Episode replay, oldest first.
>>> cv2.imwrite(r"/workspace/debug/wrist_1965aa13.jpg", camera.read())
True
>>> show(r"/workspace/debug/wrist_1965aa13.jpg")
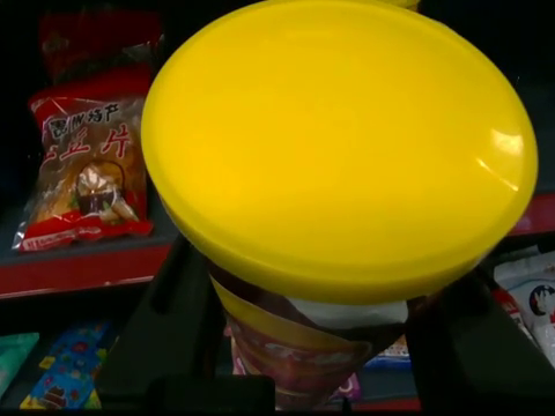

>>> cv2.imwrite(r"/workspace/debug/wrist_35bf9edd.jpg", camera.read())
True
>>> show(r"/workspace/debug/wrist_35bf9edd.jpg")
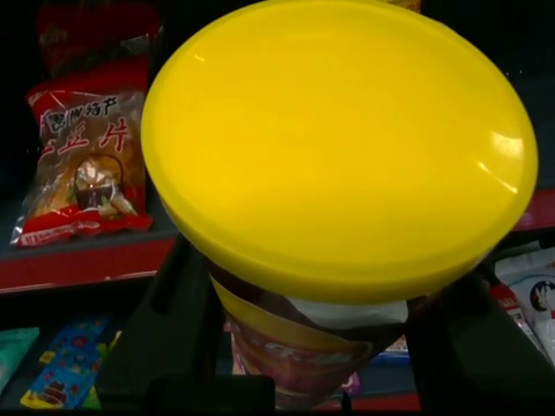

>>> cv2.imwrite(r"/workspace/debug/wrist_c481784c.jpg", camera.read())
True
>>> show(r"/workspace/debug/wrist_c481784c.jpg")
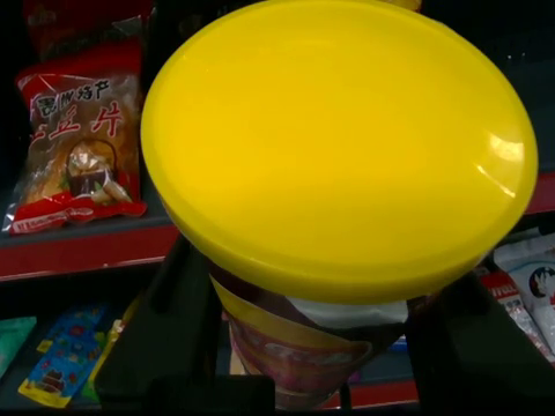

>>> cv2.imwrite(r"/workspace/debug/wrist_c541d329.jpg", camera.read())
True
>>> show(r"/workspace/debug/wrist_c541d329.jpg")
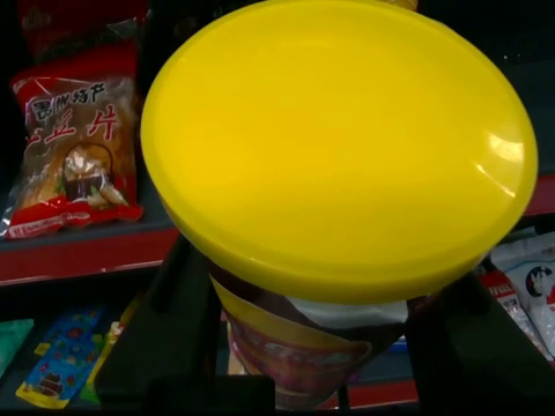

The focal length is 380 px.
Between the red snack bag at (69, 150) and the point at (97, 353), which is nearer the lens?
the red snack bag at (69, 150)

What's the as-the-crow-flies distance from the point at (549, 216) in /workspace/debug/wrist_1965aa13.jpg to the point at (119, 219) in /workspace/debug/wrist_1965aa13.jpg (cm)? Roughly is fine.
45 cm

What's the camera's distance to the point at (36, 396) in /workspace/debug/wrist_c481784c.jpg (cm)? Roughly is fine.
69 cm

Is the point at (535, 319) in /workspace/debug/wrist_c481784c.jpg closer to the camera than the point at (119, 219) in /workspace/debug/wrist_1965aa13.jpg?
no

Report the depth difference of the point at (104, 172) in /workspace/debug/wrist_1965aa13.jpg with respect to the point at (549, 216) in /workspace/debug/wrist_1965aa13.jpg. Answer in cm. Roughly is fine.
8 cm

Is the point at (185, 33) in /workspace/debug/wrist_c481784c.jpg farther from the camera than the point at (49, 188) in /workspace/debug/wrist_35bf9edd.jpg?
yes

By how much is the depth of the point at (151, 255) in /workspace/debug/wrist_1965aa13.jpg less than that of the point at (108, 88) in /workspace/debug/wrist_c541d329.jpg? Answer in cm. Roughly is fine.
6 cm

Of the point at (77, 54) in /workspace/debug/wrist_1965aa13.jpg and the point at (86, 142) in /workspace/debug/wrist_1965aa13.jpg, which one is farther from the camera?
the point at (77, 54) in /workspace/debug/wrist_1965aa13.jpg

